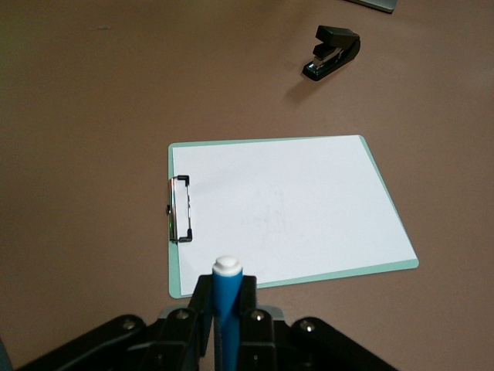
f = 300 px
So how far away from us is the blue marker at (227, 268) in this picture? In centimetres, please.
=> 14.8 cm
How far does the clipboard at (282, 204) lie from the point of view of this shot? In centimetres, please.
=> 40.4 cm
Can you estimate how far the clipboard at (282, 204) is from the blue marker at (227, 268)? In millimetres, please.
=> 262 mm
